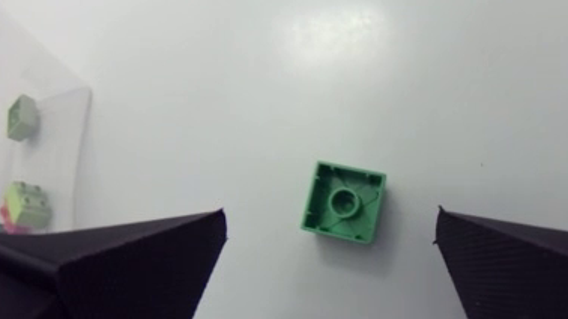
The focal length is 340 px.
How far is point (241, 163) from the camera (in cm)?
18.4
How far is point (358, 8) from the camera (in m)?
0.200
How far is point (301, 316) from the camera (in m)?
0.153
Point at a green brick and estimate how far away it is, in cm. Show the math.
Pixel: (341, 209)
Opposite edges: (309, 194), (378, 210)
Size in pixels = √((378 - 309)² + (210 - 194)²) = 71 px
True size ≈ 3.2 cm
Distance from the camera = focal length · true size / size in pixels = 340 · 3.2 / 71 = 15.3 cm
